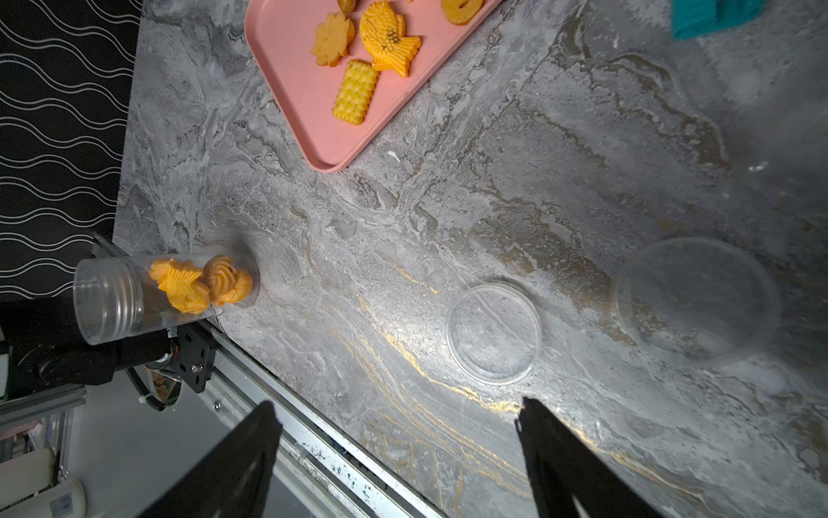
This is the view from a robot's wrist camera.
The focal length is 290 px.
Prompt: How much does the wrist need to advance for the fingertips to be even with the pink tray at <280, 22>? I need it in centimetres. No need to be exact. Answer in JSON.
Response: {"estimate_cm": 31}

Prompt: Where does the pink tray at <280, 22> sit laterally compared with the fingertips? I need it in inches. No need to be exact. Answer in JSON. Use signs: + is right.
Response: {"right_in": -5}

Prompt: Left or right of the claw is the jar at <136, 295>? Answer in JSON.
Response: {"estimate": "left"}

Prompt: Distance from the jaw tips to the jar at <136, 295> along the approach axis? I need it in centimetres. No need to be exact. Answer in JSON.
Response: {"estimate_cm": 13}

